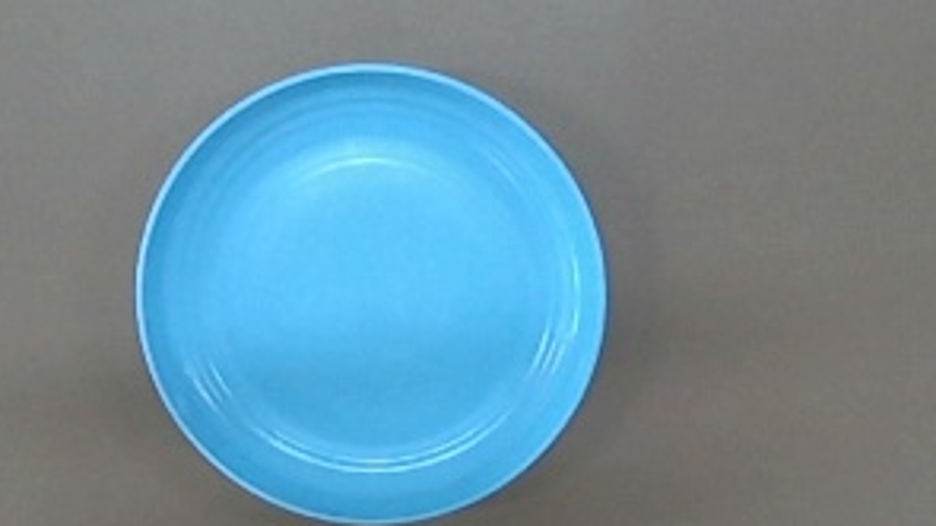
The blue plate near (369,289) measures 197 mm across.
